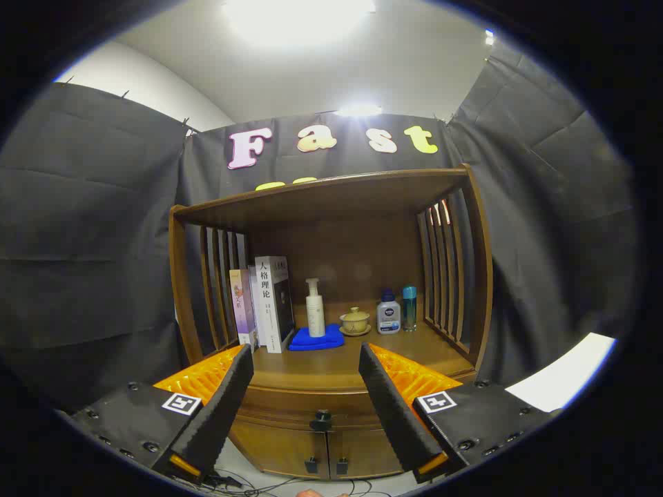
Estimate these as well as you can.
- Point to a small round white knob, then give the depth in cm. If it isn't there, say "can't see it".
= can't see it
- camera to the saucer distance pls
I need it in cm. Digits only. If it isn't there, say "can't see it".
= 54.9
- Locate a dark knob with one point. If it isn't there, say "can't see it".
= (321, 418)
